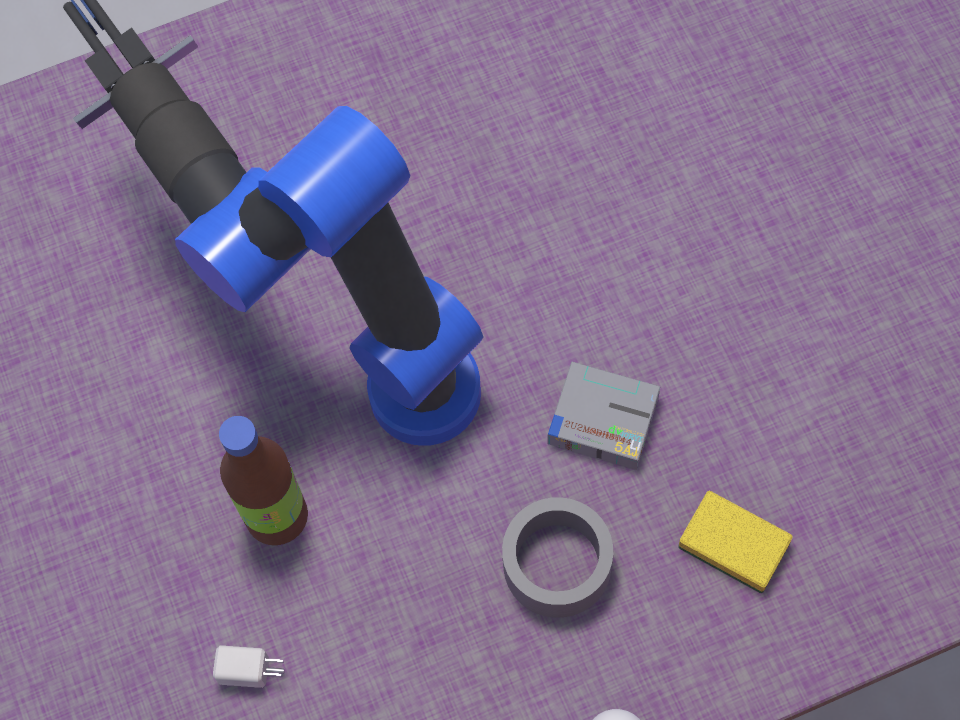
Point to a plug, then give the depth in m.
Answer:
(243, 666), 1.583 m

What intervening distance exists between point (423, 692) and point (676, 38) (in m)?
0.733

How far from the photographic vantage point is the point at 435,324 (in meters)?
1.546

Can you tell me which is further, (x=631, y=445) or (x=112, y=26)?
(x=631, y=445)

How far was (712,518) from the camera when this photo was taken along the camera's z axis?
5.344 feet

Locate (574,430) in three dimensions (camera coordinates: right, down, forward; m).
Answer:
(0.089, 0.066, 1.660)

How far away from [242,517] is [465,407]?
233 millimetres

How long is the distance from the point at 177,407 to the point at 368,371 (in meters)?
0.226

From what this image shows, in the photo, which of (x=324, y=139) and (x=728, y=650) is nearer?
(x=324, y=139)

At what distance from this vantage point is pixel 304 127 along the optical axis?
1826mm

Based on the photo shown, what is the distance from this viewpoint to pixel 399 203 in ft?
5.869

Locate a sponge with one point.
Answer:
[735,541]

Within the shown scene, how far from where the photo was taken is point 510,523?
160.9cm

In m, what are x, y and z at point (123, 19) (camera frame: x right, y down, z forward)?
(-0.593, -0.566, 2.935)

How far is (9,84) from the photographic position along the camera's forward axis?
1.857 m

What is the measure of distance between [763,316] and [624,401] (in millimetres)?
174

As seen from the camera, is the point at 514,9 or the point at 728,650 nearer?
the point at 728,650

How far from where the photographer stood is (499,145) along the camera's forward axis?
5.939ft

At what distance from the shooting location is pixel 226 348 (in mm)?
1736
